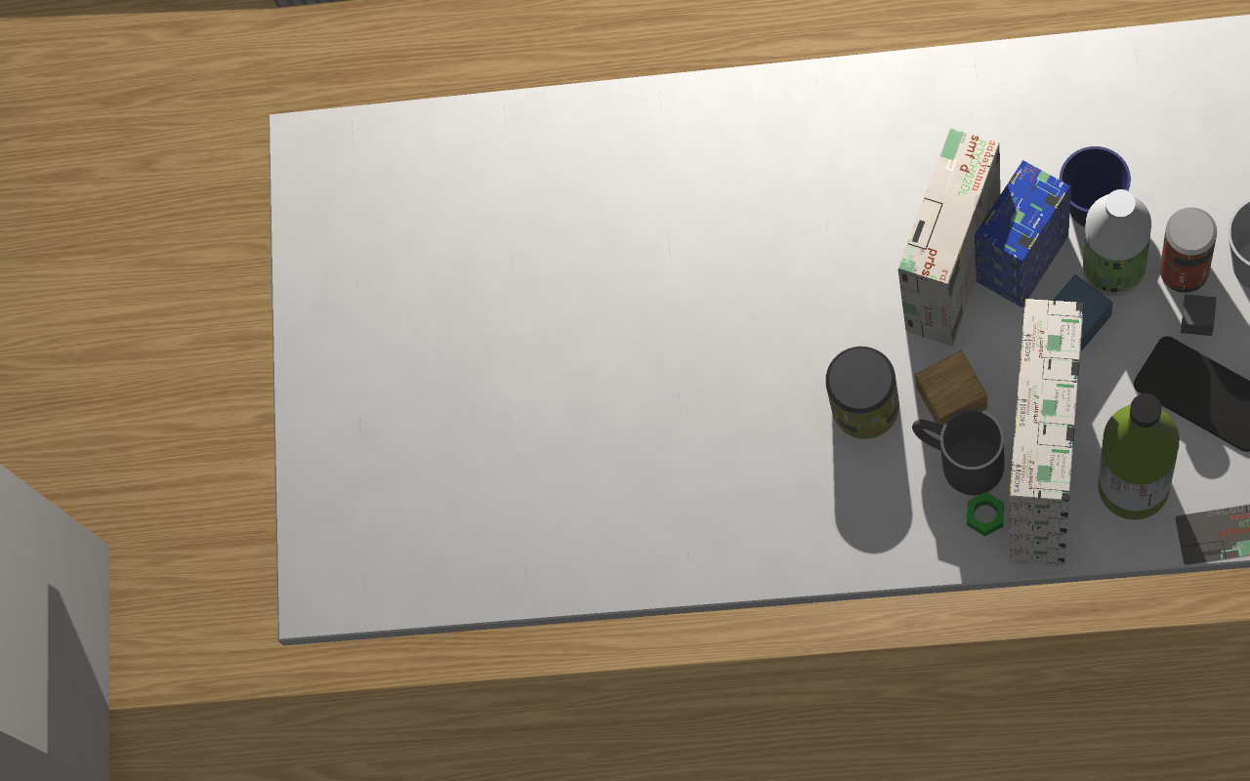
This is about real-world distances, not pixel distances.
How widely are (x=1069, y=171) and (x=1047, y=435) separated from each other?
43.0cm

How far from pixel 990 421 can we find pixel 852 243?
295mm

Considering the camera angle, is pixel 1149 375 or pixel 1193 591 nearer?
pixel 1149 375

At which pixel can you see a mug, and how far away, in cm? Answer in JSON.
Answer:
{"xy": [968, 449], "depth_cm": 307.2}

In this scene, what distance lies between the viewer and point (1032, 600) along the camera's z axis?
3972 mm

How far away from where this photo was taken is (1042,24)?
4212mm

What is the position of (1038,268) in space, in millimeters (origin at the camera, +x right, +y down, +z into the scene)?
(447, -131, 3070)

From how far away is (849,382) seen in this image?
118.13 inches

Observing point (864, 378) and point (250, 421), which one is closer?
point (864, 378)

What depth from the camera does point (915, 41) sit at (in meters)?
4.23

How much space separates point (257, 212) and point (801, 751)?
1.16m

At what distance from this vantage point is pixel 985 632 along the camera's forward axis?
3969mm

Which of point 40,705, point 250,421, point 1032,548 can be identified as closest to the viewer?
point 1032,548

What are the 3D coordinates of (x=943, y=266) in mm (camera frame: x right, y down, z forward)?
(327, -128, 2913)

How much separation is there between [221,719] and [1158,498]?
5.347 ft

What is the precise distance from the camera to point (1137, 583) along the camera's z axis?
12.991 feet

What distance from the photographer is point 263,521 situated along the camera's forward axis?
4.16m

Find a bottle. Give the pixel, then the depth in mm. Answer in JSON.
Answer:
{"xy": [1116, 243], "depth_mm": 2957}

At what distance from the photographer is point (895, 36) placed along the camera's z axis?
423.7cm
